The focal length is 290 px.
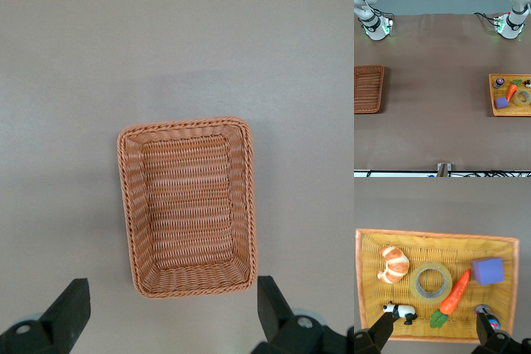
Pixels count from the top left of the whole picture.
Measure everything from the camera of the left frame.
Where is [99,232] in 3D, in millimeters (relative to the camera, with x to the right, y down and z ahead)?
(-165, 119, 617)

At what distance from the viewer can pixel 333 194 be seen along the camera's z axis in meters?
0.578

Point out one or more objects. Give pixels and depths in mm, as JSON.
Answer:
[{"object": "basket", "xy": [188, 213], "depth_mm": 596}]

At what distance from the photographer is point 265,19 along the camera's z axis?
1.755ft

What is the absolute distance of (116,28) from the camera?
0.553 meters

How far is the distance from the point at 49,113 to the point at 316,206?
579mm

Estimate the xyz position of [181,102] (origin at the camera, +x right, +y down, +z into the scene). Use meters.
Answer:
(0.010, -0.147, 0.568)

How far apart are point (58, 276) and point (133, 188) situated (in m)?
0.277

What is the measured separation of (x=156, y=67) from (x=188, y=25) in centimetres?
9.9

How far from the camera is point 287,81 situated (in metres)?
0.550

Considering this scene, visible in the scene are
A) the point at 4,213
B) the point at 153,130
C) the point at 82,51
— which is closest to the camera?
the point at 153,130

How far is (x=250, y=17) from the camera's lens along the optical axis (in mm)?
536

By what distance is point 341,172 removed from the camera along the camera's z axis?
1.870 ft

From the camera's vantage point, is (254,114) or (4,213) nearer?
(254,114)

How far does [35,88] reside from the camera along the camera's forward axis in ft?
1.898

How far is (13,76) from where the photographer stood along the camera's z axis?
1.894 feet

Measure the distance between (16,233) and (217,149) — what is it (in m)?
0.463

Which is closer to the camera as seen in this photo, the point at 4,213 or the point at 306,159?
the point at 306,159
